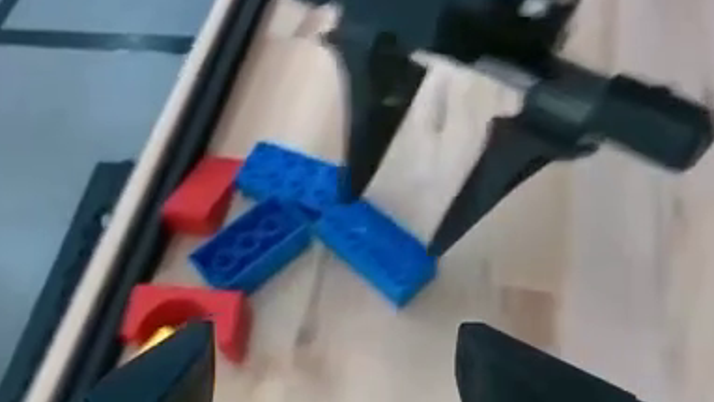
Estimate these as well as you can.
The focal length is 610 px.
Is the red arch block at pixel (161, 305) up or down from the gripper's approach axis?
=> Down
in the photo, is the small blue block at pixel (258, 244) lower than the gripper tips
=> No
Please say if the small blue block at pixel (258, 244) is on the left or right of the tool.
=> Left
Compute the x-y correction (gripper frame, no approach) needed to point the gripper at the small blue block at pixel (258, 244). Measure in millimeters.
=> Left: 24 mm, then down: 62 mm
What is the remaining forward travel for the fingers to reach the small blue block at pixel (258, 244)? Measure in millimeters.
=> 220 mm
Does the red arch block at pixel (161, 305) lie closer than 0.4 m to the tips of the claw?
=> Yes
